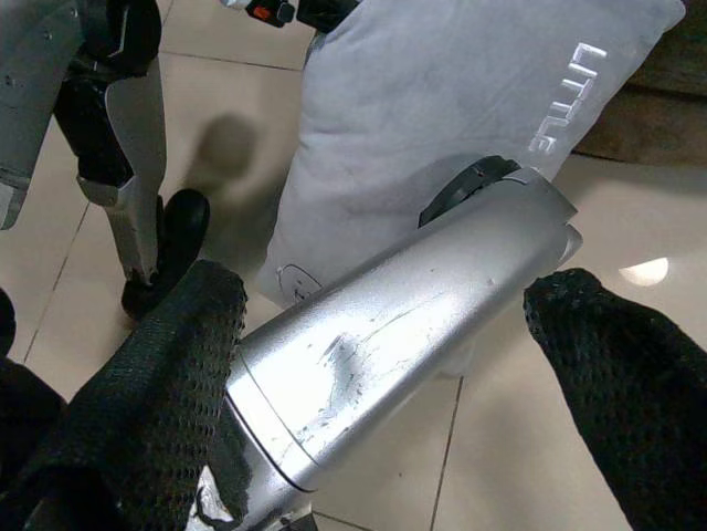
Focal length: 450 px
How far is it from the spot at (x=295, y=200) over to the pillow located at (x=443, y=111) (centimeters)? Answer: About 16.1cm.
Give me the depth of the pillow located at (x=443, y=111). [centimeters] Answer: About 30.1cm.
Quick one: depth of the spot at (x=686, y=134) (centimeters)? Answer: About 40.9cm.
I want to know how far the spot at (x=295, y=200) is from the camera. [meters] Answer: About 0.404m.
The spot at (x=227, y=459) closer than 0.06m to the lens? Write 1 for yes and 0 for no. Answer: 0
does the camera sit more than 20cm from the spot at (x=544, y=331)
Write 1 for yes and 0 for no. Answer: 0
